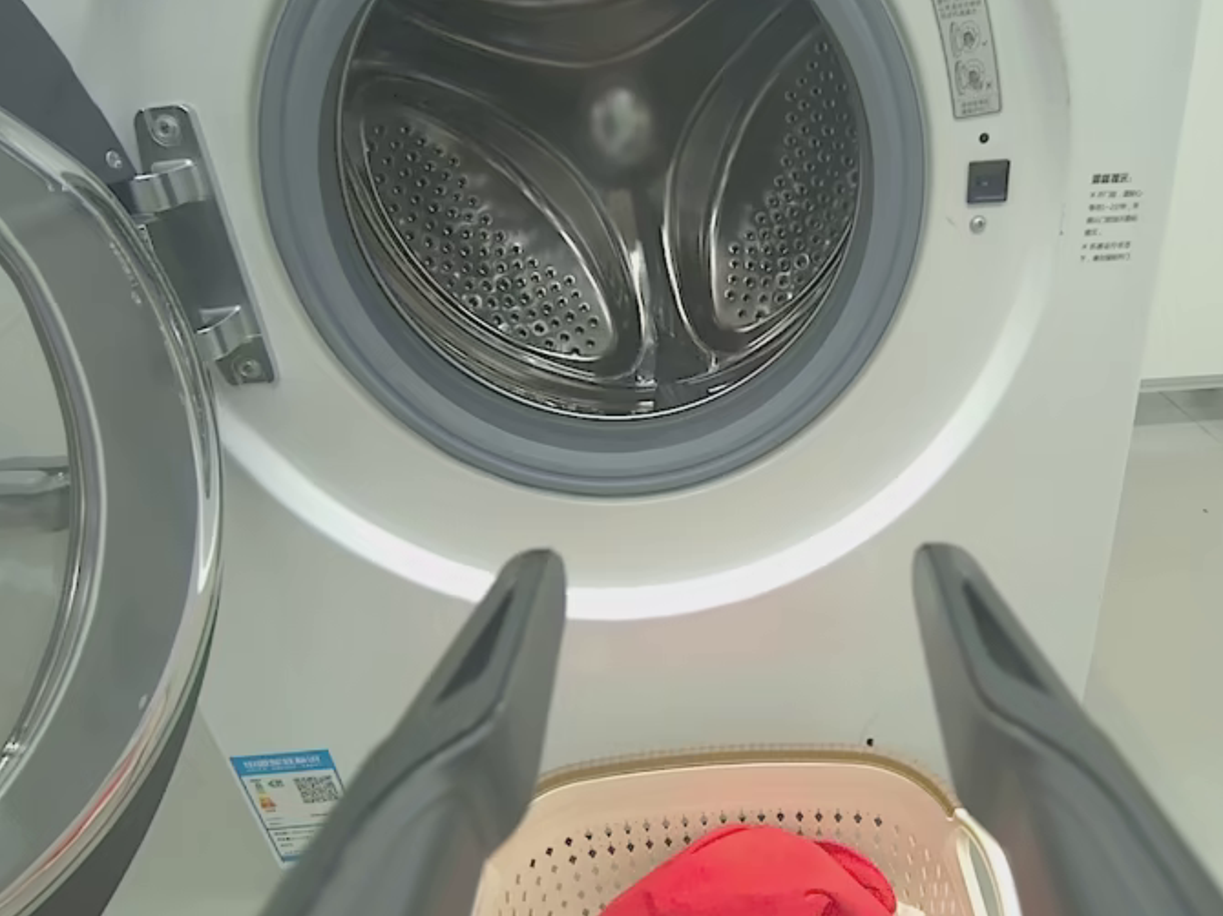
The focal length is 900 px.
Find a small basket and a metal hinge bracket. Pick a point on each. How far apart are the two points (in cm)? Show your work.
Small basket: at (614, 820), depth ≈ 52.7 cm
Metal hinge bracket: at (176, 199), depth ≈ 39.3 cm
Gap across the image ≈ 37.9 cm
Depth gap = 52.7 - 39.3 = 13.4 cm
Total distance = √(gap across the image² + depth gap²) = √(37.9² + 13.4²) = 40.2 cm
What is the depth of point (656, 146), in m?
0.719
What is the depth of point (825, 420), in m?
0.498
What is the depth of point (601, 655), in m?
0.532
